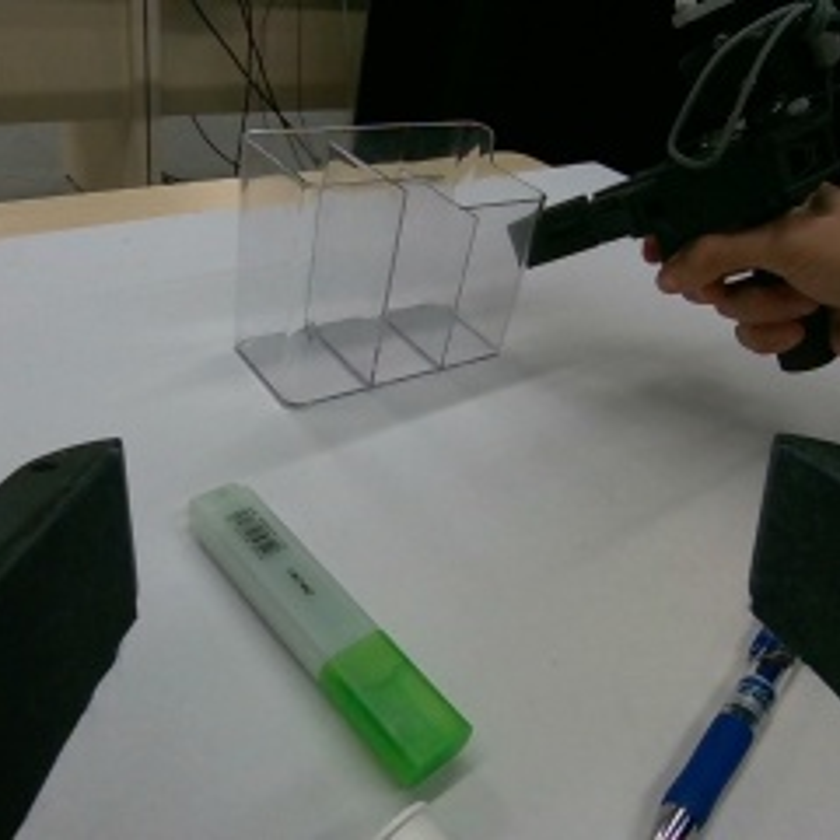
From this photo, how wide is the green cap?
0.024 m
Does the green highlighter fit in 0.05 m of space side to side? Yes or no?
yes
